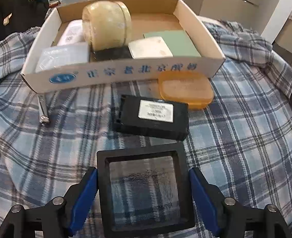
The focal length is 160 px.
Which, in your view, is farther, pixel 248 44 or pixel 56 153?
pixel 248 44

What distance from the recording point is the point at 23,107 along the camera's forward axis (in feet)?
0.502

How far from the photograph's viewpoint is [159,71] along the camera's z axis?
0.569 feet

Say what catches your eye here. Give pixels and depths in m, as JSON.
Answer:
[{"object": "white label", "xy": [156, 111], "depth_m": 0.145}, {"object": "cream round tin", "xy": [106, 24], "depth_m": 0.146}, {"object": "metal nail clipper", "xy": [42, 108], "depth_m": 0.152}, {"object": "cardboard tray", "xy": [118, 73], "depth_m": 0.165}, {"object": "orange lidded case", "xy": [184, 88], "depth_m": 0.163}]

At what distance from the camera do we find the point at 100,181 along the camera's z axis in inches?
3.96

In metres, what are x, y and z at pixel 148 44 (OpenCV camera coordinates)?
(0.004, -0.092, 0.180)

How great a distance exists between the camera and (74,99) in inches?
6.41

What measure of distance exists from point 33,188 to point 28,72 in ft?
0.404

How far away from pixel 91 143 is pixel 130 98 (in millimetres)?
57

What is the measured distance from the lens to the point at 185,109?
0.491 feet

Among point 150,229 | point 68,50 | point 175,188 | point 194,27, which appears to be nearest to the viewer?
point 150,229

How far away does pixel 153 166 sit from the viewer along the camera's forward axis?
13.7 cm

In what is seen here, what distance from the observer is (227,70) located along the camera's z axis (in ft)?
0.706

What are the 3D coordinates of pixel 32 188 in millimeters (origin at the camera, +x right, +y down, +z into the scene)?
(-105, 62, 107)

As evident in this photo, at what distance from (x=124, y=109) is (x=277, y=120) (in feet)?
0.739

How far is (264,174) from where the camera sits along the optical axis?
0.139 meters

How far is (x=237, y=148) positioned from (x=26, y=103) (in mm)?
258
